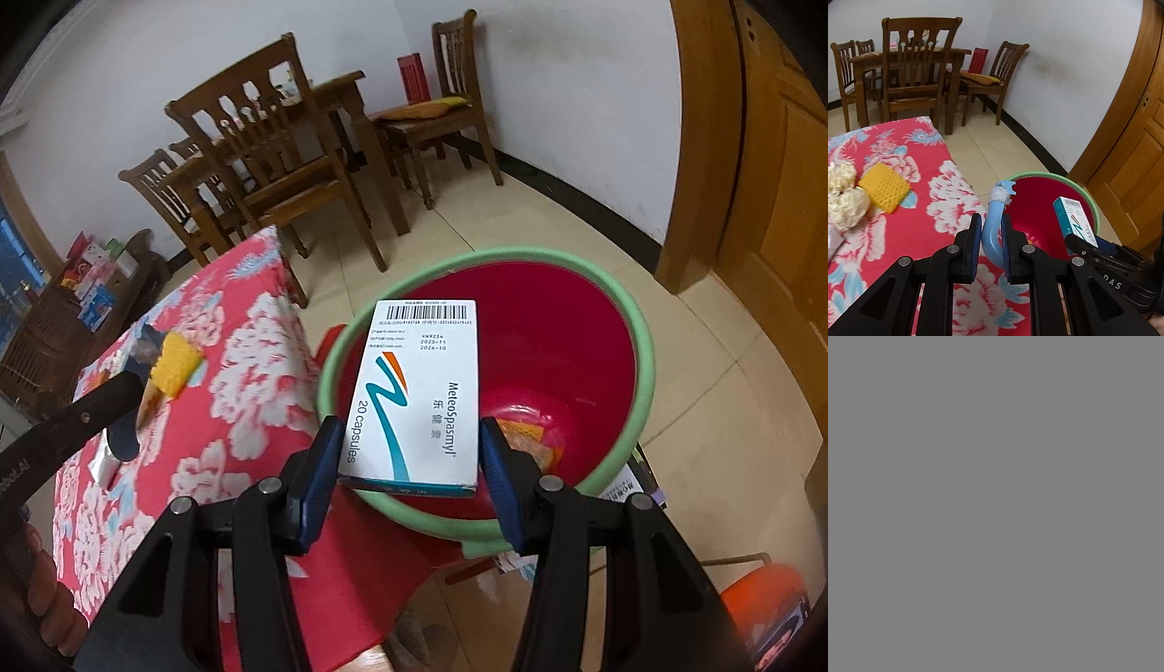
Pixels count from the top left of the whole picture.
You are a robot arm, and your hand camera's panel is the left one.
[INFO] nearer of the medicine box @ (419,393) and the red bin @ (583,363): The medicine box
[INFO] distance camera to the spot at pixel (317,502): 8cm
[INFO] camera range to the spot at pixel (269,338): 26cm
